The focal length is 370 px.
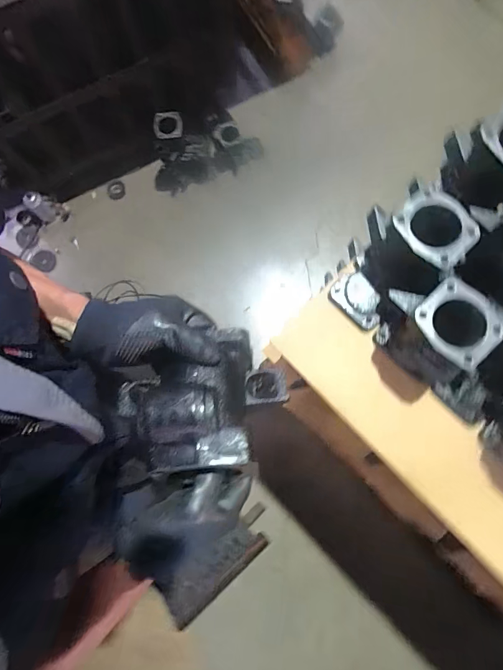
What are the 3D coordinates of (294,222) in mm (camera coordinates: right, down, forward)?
(179, -464, 1526)

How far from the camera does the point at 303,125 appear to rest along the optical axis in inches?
68.92

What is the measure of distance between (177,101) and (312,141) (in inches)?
25.77

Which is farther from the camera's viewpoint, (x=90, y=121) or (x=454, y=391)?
(x=90, y=121)

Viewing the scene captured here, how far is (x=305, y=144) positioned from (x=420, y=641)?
2042mm

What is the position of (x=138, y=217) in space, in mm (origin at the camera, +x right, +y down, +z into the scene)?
(-478, -495, 1549)

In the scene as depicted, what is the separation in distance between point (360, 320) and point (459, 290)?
0.496ft

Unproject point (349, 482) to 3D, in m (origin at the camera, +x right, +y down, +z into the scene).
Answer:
(0.323, 0.489, 1.210)

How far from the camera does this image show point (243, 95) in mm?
1660

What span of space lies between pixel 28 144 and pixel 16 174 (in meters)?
0.14

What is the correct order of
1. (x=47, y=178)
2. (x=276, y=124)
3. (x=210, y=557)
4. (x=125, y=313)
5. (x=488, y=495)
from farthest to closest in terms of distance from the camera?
(x=276, y=124)
(x=47, y=178)
(x=210, y=557)
(x=488, y=495)
(x=125, y=313)

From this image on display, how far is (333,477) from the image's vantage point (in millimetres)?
1225

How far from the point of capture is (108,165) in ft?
4.32

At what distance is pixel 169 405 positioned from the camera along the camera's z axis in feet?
1.07

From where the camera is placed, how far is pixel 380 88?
1.70m

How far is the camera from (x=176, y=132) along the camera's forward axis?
121.9 centimetres

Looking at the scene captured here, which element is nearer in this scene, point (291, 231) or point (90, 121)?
point (90, 121)

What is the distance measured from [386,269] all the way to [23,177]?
4.383 ft

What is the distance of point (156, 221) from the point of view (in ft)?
5.13

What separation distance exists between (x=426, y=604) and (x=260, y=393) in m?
1.24

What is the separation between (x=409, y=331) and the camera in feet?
1.76

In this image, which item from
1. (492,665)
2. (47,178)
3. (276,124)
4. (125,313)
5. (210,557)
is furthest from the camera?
(276,124)

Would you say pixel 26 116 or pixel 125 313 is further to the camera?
pixel 26 116
